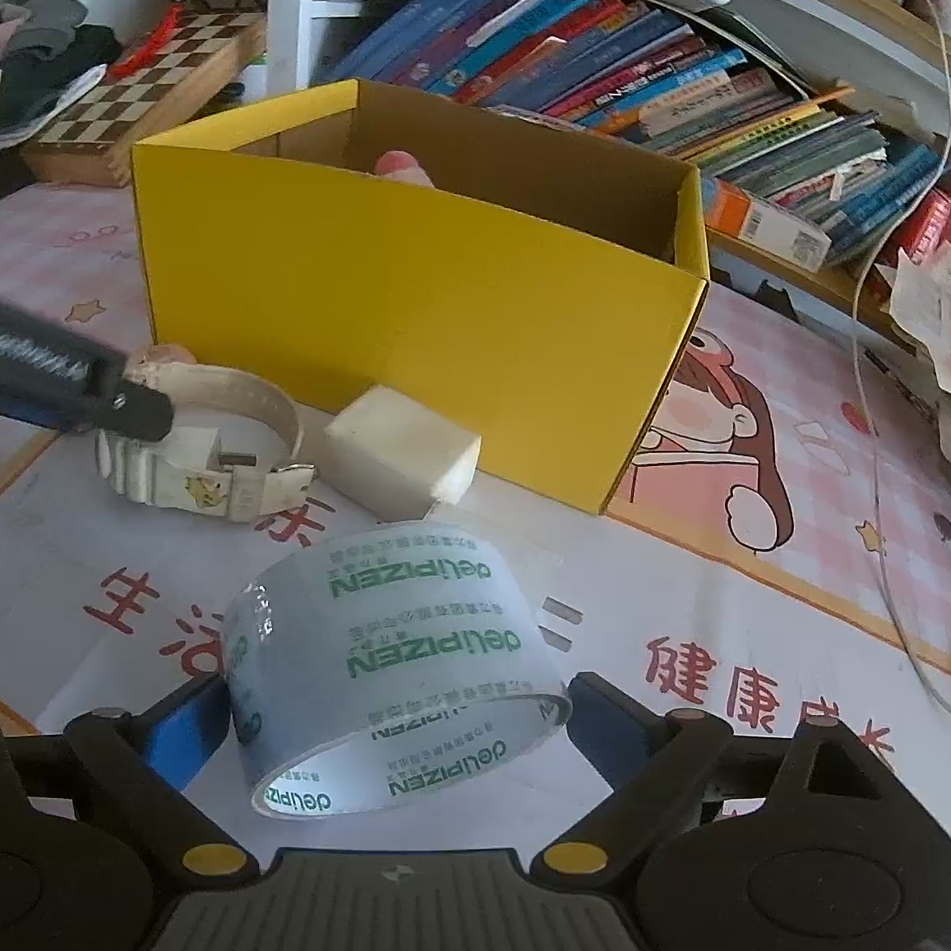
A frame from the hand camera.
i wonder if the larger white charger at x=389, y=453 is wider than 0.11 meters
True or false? false
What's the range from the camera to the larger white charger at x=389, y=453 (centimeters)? 22.6 centimeters
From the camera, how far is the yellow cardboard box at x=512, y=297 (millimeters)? 197 millimeters
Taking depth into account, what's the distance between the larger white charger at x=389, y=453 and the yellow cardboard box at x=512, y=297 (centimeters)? 7.3 centimeters
